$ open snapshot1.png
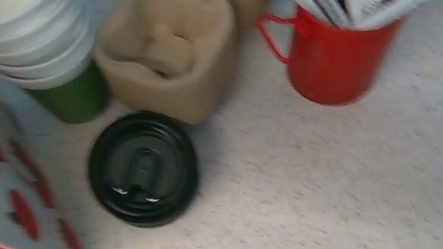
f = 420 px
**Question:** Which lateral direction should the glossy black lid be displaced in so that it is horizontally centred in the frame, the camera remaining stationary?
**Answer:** right

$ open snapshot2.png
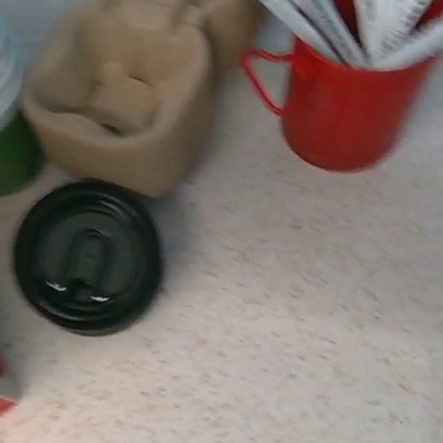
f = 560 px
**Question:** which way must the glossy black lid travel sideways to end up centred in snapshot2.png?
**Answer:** right

